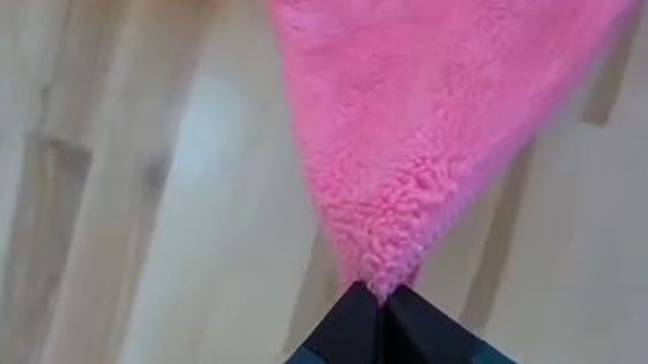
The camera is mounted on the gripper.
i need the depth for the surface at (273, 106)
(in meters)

0.280 meters

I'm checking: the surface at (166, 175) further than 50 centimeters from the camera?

no

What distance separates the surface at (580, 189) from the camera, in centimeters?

27.5 centimeters

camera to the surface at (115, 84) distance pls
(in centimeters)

28.1 centimeters

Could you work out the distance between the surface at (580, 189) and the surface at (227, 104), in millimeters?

197 millimeters

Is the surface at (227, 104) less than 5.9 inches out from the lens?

no

